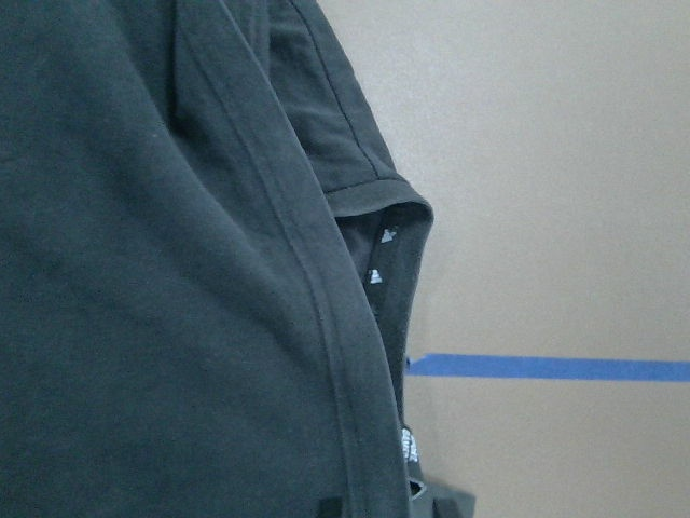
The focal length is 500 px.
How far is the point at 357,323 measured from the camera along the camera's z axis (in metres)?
0.19

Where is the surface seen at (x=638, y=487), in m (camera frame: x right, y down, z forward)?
(0.141, 0.111, 0.239)

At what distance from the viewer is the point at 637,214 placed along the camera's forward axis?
0.28 m

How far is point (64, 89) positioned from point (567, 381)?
0.26 meters

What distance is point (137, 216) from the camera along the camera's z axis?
0.19 meters

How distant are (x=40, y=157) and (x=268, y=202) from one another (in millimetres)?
90

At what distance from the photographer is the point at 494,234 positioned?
26.5 centimetres

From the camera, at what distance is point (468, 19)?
30.5 cm

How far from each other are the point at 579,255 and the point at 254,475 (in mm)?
200

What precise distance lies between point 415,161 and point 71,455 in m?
0.20

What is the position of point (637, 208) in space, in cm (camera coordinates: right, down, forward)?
(16.7, -2.8, 28.5)

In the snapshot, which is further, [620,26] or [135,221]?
[620,26]

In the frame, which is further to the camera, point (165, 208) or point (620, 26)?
point (620, 26)

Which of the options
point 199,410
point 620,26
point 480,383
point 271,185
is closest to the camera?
point 199,410

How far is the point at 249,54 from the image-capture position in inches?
8.60

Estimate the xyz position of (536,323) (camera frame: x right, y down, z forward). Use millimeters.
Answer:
(97, 34, 254)

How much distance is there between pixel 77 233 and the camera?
0.19 metres

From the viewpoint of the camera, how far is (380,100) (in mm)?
276

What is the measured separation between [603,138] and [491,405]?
174 mm

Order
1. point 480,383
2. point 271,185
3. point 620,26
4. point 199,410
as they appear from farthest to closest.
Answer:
1. point 620,26
2. point 480,383
3. point 271,185
4. point 199,410

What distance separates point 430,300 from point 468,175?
2.94 inches

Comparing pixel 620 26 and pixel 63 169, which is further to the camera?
pixel 620 26

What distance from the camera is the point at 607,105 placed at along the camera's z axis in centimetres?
30.4
